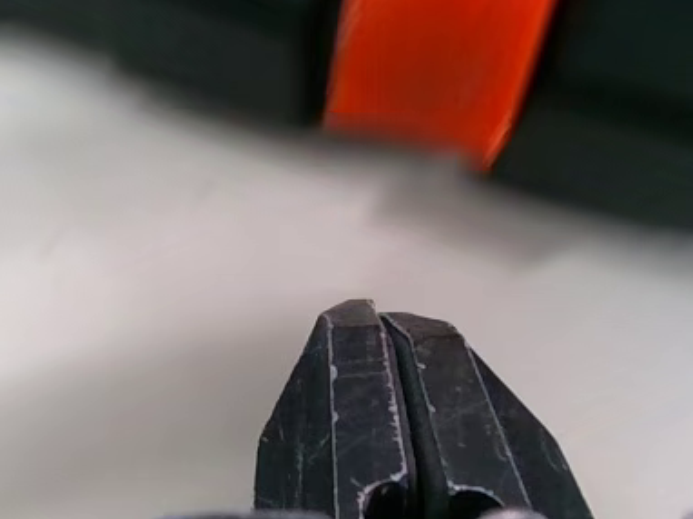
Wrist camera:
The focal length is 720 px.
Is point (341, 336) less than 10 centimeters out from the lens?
yes

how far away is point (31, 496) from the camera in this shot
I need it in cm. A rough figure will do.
about 8 centimeters

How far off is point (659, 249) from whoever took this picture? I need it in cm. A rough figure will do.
about 13 centimeters

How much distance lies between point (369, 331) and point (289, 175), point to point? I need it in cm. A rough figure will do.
about 6 centimeters

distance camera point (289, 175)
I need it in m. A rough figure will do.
about 0.13 meters

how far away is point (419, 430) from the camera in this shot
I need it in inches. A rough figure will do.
about 3 inches

